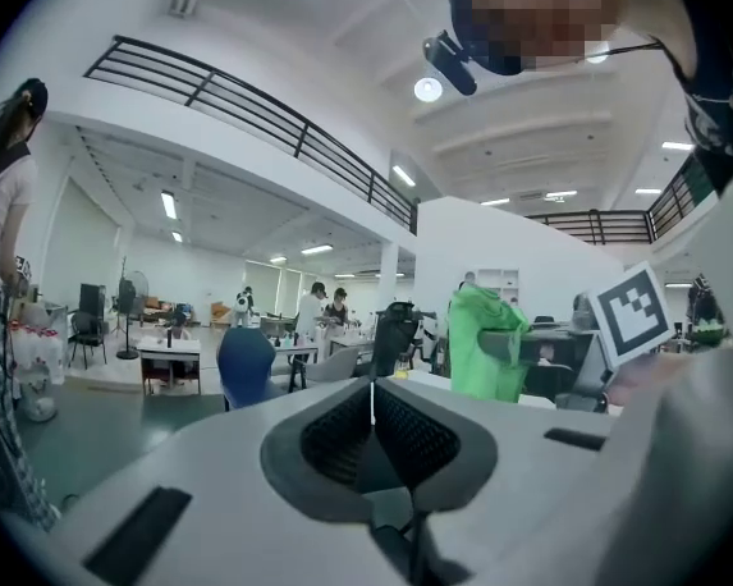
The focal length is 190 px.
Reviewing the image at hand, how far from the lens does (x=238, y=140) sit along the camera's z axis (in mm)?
1434

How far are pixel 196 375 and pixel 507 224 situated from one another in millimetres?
4882

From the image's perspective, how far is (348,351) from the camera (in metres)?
1.323

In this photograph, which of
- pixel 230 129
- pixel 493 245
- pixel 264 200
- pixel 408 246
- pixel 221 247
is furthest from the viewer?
pixel 221 247

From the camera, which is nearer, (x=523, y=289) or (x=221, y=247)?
(x=523, y=289)

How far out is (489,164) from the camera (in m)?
4.767

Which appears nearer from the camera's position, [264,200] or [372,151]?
[264,200]

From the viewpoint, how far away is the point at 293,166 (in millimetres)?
1946

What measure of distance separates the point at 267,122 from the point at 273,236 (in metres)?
2.770

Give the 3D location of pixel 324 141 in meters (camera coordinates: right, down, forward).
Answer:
(-0.658, -2.345, 2.457)

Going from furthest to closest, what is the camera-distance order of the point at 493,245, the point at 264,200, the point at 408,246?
1. the point at 408,246
2. the point at 493,245
3. the point at 264,200

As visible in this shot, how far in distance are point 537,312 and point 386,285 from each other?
2.590 m

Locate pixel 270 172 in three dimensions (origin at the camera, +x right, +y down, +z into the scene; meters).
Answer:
(-1.058, -1.320, 1.761)

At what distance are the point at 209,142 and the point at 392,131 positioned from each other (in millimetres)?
3707

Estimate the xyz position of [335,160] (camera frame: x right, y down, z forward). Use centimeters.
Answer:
(-49.3, -211.3, 266.7)

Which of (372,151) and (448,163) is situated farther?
(448,163)

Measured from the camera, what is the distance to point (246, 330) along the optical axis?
4.271 ft

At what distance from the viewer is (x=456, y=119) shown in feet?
11.727

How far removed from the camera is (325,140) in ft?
8.117

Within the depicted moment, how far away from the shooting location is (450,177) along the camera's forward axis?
5.829 metres

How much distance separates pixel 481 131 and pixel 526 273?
4164 millimetres

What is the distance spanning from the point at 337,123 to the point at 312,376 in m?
3.755

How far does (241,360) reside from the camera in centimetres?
119.2
